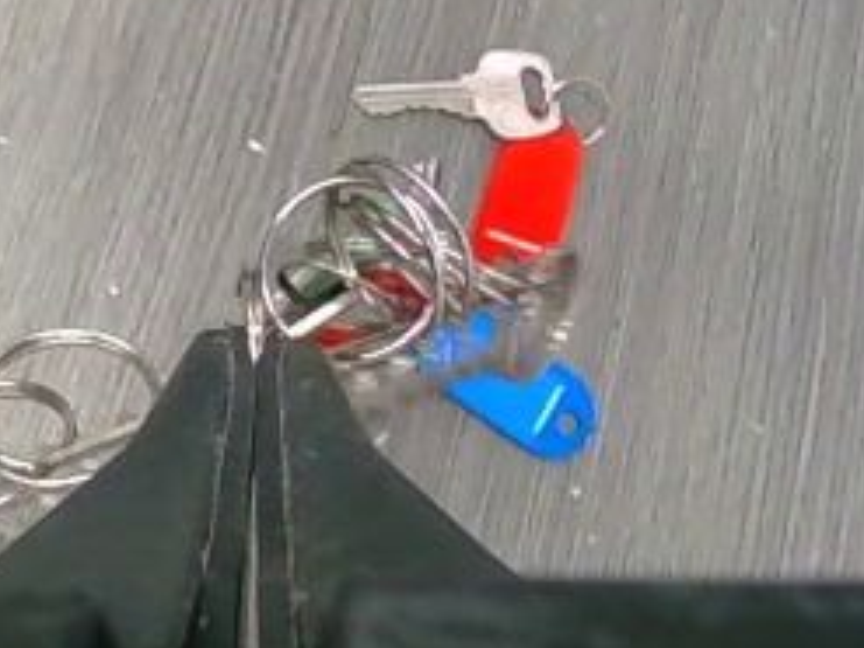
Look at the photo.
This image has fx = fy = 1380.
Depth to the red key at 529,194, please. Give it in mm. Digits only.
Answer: 343
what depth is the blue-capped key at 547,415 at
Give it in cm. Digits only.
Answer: 32.9
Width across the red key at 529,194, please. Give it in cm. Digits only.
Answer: 2.2
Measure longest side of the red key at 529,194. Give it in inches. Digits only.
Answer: 1.3
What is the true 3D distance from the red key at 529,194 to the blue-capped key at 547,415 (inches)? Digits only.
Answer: 2.1
